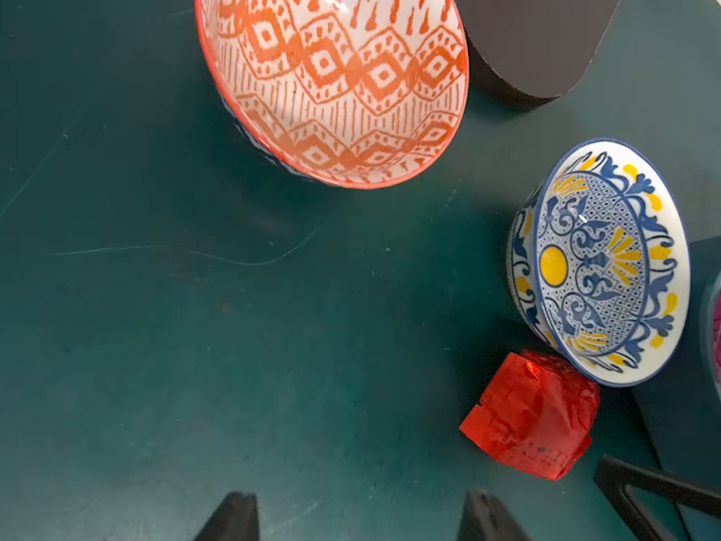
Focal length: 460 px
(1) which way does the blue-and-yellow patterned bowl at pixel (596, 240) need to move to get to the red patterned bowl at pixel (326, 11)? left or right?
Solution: Left.
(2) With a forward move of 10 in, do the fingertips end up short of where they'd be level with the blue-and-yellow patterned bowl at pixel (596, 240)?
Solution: No.
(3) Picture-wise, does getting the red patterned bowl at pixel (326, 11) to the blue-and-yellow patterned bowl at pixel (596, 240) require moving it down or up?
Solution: Down.
